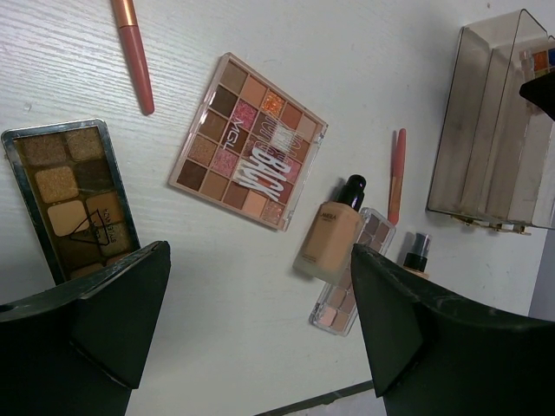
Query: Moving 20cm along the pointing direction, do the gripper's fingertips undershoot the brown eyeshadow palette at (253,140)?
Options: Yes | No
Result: No
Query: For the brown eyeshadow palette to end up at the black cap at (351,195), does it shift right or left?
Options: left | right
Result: right
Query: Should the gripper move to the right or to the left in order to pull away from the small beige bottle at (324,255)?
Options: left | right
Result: left
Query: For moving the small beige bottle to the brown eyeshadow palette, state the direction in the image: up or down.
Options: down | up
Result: up
